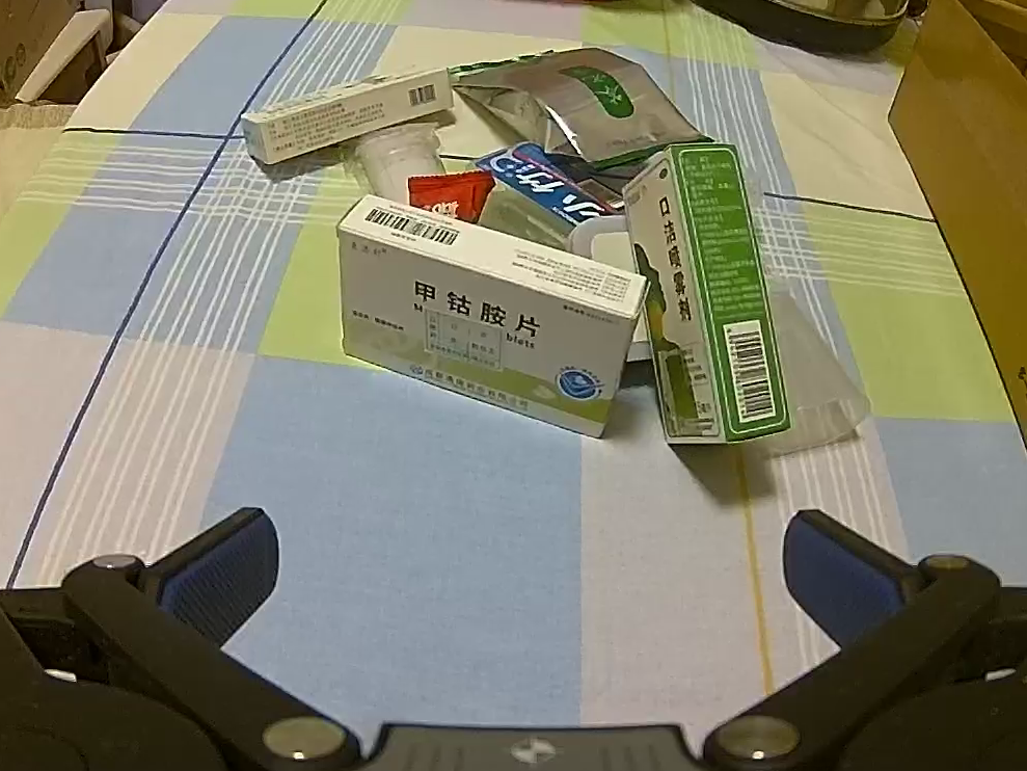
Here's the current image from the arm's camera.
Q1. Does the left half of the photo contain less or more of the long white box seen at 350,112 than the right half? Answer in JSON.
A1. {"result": "more"}

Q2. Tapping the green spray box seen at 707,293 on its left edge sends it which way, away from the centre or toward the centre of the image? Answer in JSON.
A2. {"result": "away from the centre"}

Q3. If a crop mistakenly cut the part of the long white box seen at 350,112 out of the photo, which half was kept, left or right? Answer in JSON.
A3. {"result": "right"}

